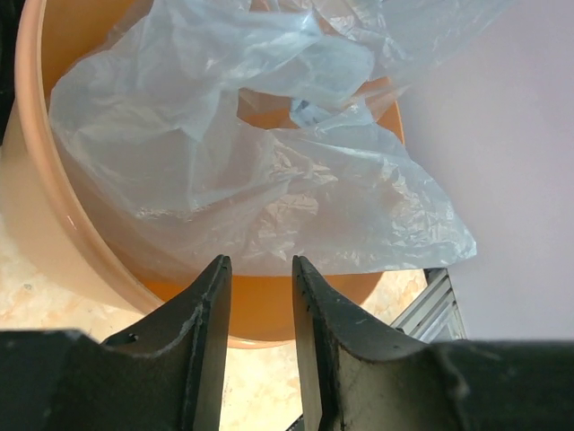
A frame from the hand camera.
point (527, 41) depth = 60 cm
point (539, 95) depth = 62 cm
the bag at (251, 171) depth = 18 cm
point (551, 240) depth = 68 cm
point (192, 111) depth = 17 cm
